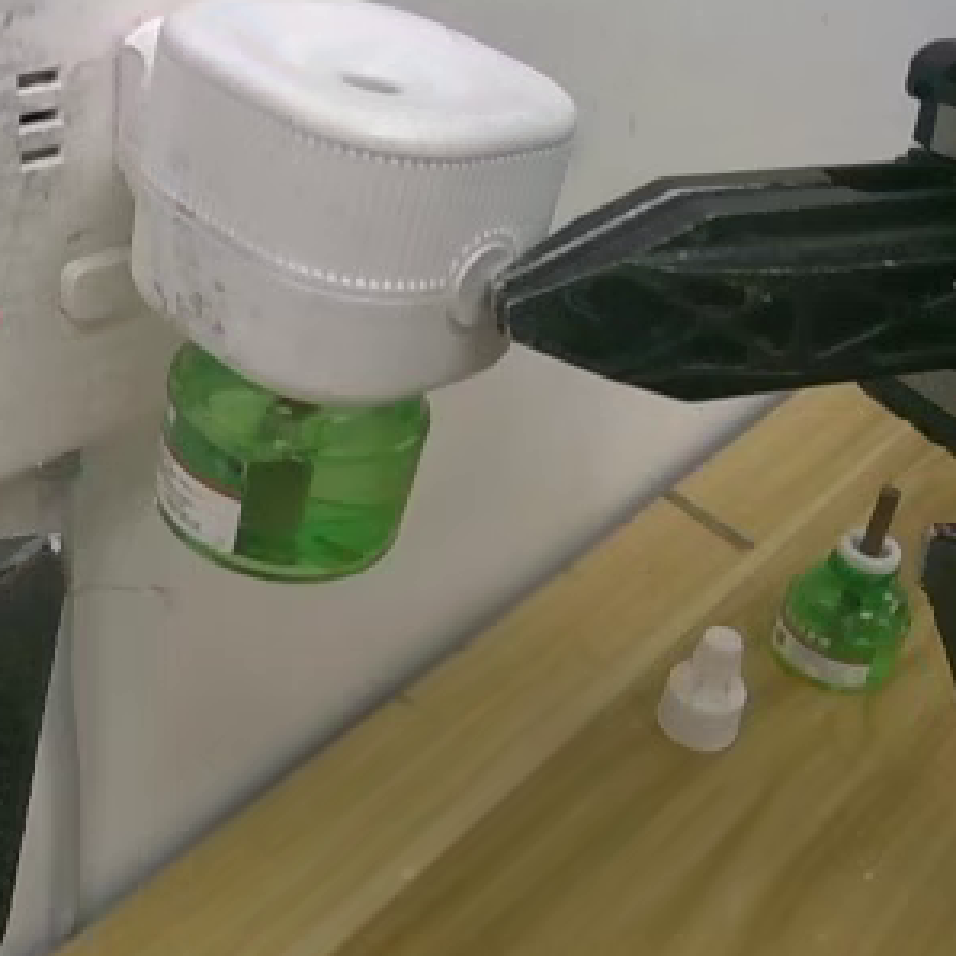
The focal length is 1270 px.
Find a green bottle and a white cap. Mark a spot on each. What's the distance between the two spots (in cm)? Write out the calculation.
Green bottle: at (283, 489), depth: about 17.7 cm
White cap: at (704, 697), depth: about 41.4 cm
Difference in the image plane: about 13.6 cm
Depth difference = 41.4 - 17.7 = 23.7 cm
Distance = sqrt(difference in the image plane^2 + depth difference^2) = sqrt(13.6^2 + 23.7^2) = 27.3 cm
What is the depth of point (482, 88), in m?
0.159
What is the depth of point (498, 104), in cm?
15.5
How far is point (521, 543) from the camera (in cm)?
45.6
